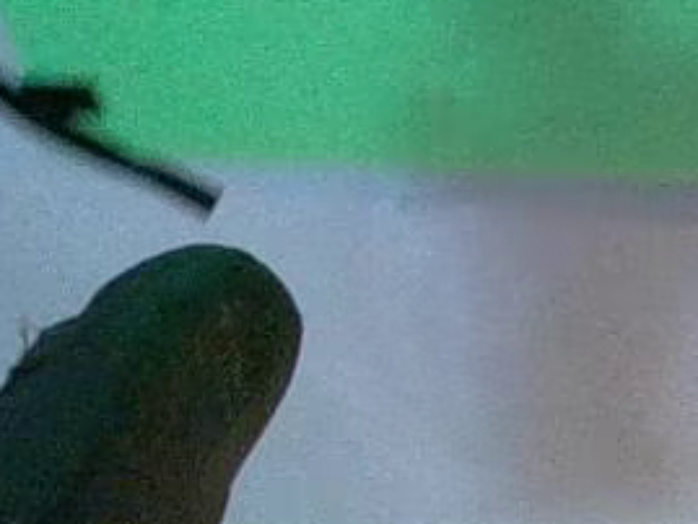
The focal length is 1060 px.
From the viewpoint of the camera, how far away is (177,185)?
456 mm

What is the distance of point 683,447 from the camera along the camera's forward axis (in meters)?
0.509

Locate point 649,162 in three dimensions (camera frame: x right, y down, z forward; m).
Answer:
(0.113, -0.038, 0.386)

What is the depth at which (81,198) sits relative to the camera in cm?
47.7

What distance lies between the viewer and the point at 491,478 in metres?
0.564

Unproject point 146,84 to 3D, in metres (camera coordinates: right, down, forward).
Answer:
(-0.076, -0.069, 0.422)

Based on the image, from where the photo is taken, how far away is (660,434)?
0.505 metres

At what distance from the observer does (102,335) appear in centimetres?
8.8

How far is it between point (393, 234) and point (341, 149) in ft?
0.159

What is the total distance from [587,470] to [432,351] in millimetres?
115

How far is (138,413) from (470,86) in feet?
1.041

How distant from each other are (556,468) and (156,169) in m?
0.253

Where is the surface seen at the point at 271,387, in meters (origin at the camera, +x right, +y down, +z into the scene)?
(-0.007, 0.012, 0.107)

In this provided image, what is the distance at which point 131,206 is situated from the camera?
1.549 feet

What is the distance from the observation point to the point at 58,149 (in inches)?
18.08

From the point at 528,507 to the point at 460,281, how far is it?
0.589 feet

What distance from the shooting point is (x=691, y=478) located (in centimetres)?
52.5
